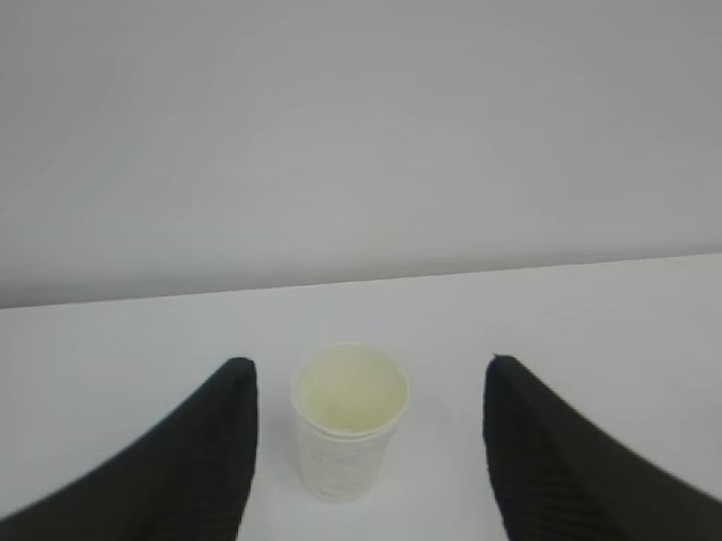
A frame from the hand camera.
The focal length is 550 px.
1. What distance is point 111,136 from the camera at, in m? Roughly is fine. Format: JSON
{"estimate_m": 0.44}
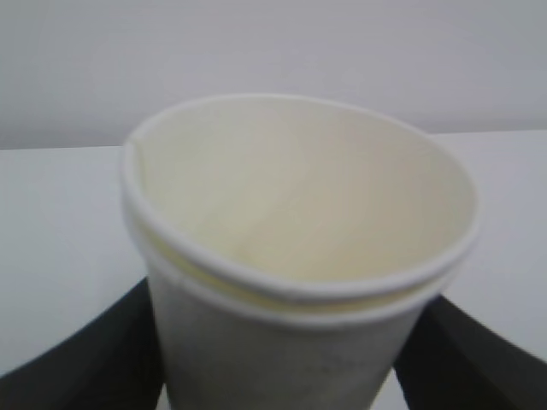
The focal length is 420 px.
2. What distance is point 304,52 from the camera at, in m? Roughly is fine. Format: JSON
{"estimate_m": 0.30}
